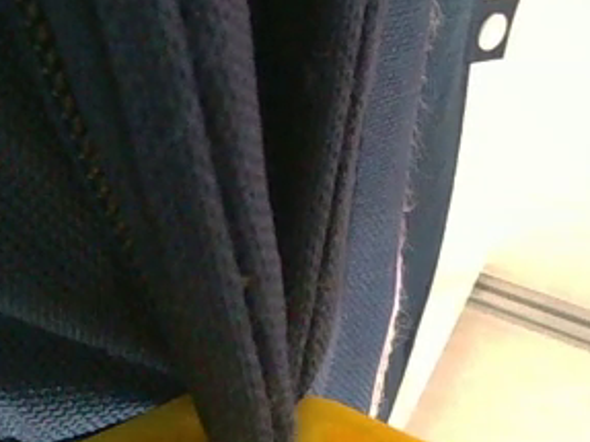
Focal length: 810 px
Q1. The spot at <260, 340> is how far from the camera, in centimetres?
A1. 6.3

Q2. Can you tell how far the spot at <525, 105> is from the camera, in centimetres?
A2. 72.1

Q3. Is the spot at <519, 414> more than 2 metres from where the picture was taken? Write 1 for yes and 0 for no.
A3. 0

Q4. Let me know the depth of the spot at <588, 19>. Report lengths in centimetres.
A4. 61.5

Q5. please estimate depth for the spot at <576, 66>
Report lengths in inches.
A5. 25.9

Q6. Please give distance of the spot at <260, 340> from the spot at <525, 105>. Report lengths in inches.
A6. 27.5

